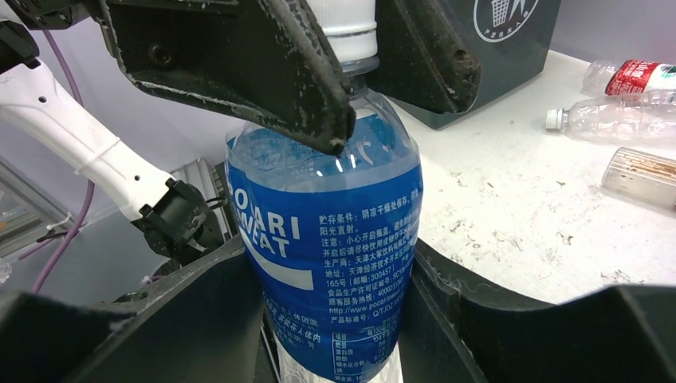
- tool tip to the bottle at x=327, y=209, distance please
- 7.0 centimetres
